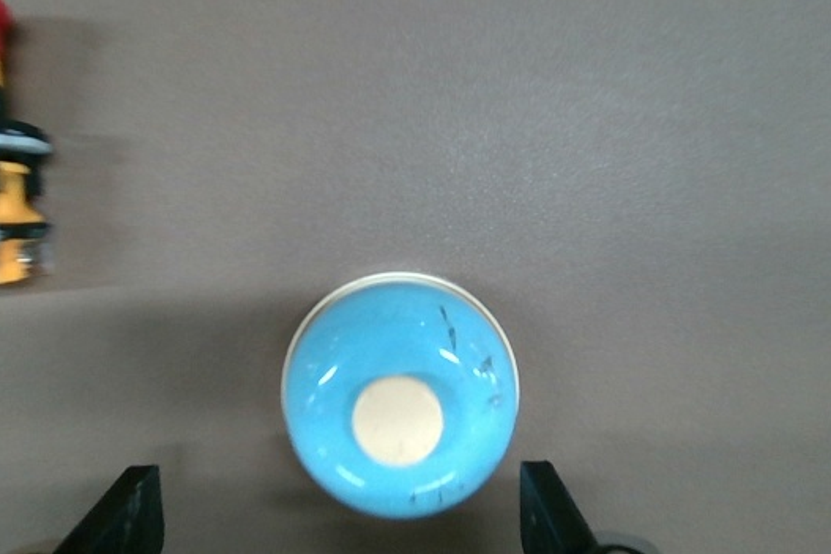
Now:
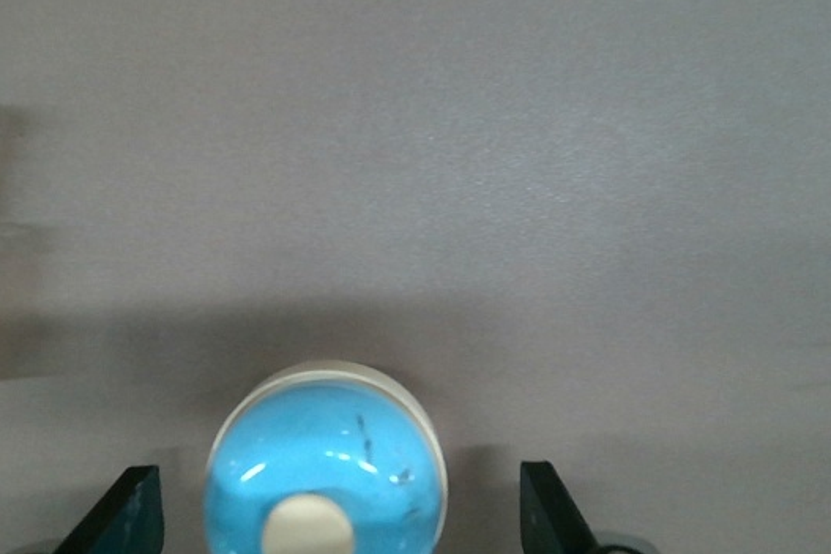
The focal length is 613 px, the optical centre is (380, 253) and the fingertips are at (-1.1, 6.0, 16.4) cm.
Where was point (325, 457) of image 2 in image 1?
[411, 342]
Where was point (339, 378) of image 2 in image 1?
[414, 278]
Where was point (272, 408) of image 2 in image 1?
[347, 308]
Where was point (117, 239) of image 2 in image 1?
[186, 151]
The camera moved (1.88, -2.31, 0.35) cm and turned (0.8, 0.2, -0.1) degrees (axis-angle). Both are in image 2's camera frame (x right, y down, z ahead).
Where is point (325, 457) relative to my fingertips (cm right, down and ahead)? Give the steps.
Match in image 1: (411, 342)
Lens distortion: small
Without the rotation = (411, 342) rotated by (-0.8, -0.2, 0.1) degrees = (409, 351)
Parallax in y = 351 - 457 = -106 px
Pixels from centre = 351 - 253 = 98 px
Depth = (focal length * move down - pixels from centre * move ahead) / parallax = (613 * (-2.31) - 98 * 0.35) / (-106) = (-1416.03 - 34.3) / (-106) = -1450.33 / (-106) = 13.7 cm
Right of the camera = (x - centre x) * depth / focal length = (325 - 380) * 13.7 / 613 = -1.2 cm
Down from the camera = (y - centre y) * depth / focal length = (457 - 253) * 13.7 / 613 = 4.6 cm
Offset = (right, down, depth) - fingertips = (-1.2, 4.6, 13.7) - (-1.1, 6.0, 16.4) = (-0.1, -1.4, -2.7) cm
Would the fingertips close on that exact spot? maybe
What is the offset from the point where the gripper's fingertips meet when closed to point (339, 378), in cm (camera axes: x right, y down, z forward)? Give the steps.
Match in image 1: (414, 278)
Lens distortion: small
Without the rotation = (414, 278) rotated by (-0.8, -0.2, 0.1) degrees = (412, 287)
Parallax in y = 287 - 378 = -91 px
Pixels from centre = 287 - 253 = 34 px
Depth = (focal length * move down - pixels from centre * move ahead) / parallax = (613 * (-2.31) - 34 * 0.35) / (-91) = (-1416.03 - 11.9) / (-91) = -1427.93 / (-91) = 15.7 cm
Right of the camera = (x - centre x) * depth / focal length = (339 - 380) * 15.7 / 613 = -1.1 cm
Down from the camera = (y - centre y) * depth / focal length = (378 - 253) * 15.7 / 613 = 3.2 cm
Offset = (right, down, depth) - fingertips = (-1.1, 3.2, 15.7) - (-1.1, 6.0, 16.4) = (0.0, -2.8, -0.7) cm
Would the fingertips close on that exact spot? no
